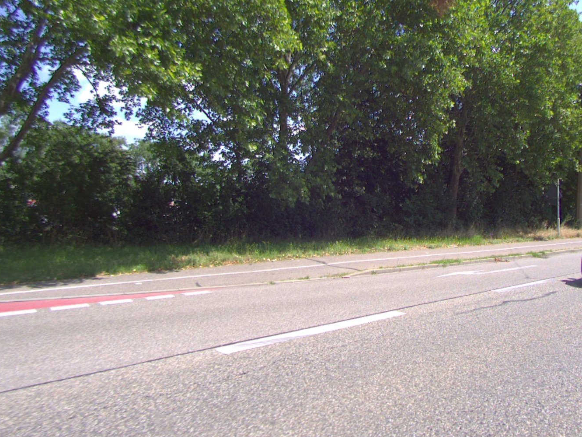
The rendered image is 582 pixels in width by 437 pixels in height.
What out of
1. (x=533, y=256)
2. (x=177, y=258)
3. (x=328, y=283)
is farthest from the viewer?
(x=533, y=256)

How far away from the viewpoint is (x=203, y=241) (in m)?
16.2

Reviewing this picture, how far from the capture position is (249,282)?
970 cm

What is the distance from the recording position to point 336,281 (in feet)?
32.4

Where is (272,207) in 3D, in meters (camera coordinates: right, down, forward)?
(-0.78, -0.47, 18.81)

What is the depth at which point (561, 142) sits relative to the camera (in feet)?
89.2

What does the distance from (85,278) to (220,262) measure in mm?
3333

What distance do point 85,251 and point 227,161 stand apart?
1492 centimetres

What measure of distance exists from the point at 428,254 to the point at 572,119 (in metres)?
15.5

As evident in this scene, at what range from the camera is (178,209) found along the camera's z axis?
57.5ft

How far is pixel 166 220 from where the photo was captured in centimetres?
1731

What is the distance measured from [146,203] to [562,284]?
45.8 ft

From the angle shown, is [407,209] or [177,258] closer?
[177,258]

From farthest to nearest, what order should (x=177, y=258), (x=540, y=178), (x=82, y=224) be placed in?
1. (x=540, y=178)
2. (x=82, y=224)
3. (x=177, y=258)

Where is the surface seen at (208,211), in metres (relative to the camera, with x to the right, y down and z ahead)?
(-3.28, -0.27, 17.85)

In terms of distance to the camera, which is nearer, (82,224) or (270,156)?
(270,156)

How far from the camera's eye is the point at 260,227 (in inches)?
772

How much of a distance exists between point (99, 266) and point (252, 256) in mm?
4060

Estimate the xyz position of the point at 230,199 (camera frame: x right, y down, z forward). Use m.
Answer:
(-2.48, -0.76, 18.28)

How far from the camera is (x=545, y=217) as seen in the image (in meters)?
30.5

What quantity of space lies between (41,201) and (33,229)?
998 mm

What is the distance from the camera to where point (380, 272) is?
11.3m

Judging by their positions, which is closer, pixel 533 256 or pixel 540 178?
pixel 533 256
